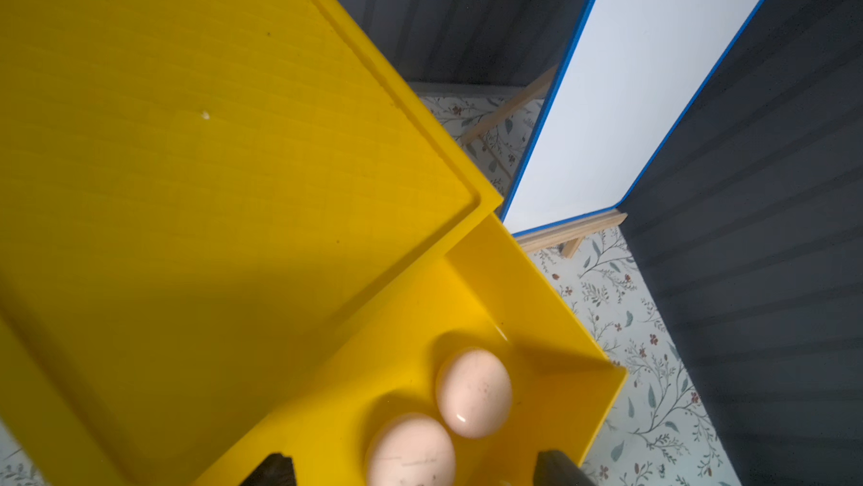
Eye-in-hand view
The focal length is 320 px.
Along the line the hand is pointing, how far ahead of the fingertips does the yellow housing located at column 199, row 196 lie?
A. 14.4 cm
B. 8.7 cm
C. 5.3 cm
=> C. 5.3 cm
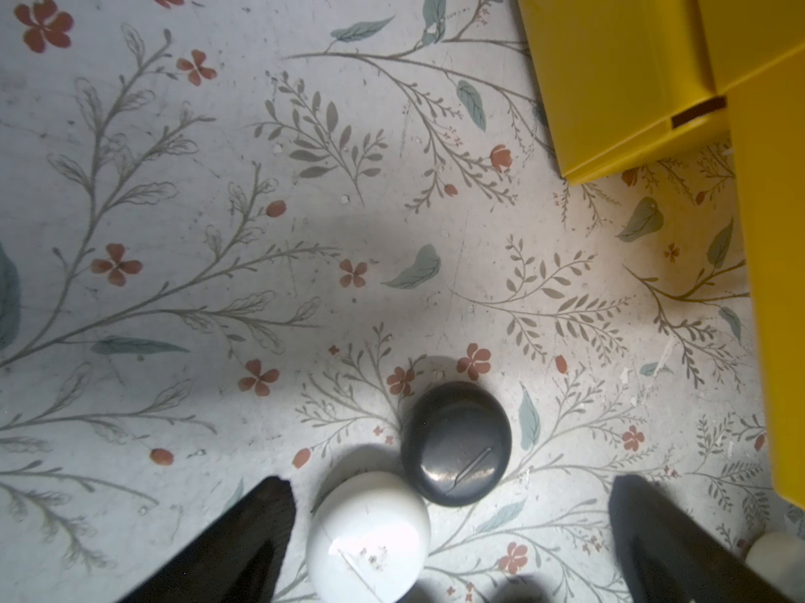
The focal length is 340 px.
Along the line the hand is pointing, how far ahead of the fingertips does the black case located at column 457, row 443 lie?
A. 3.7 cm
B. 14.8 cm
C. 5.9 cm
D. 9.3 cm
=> A. 3.7 cm
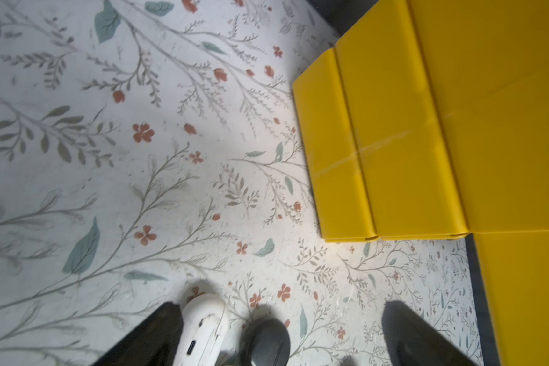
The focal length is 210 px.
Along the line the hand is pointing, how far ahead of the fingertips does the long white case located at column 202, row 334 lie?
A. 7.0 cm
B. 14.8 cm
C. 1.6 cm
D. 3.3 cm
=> D. 3.3 cm
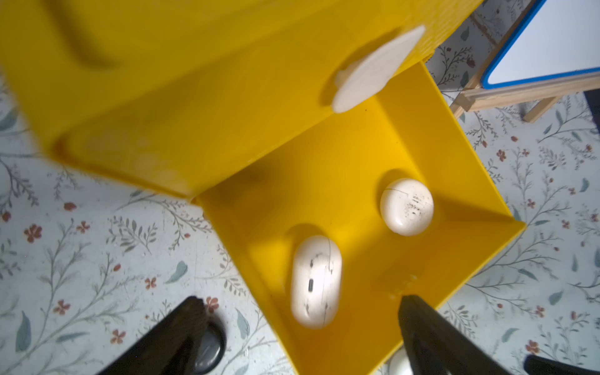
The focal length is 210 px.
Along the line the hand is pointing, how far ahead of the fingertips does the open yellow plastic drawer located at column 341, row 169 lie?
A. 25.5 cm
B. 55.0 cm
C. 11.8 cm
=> C. 11.8 cm
